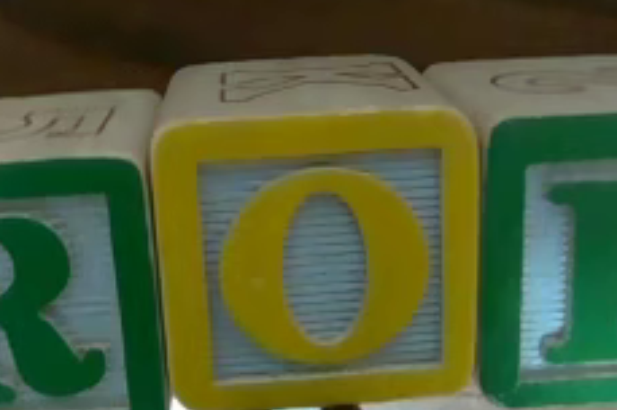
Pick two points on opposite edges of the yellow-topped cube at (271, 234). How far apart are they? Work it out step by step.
Physical size ≈ 2.8 cm
Edge pixels: (159, 242), (476, 221)
Apparent size = √((476 − 159)² + (242 − 221)²) = 318 px
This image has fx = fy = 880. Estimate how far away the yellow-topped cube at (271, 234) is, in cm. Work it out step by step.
Distance from the camera = focal length × physical size / apparent size = 880 × 2.8 / 318 = 7.7 cm
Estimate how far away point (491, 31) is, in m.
0.107
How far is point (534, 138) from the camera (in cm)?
7.6
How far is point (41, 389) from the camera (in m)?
0.080
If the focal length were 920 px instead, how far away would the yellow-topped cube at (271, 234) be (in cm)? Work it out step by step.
Distance from the camera = focal length × physical size / apparent size = 920 × 2.8 / 318 = 8.1 cm
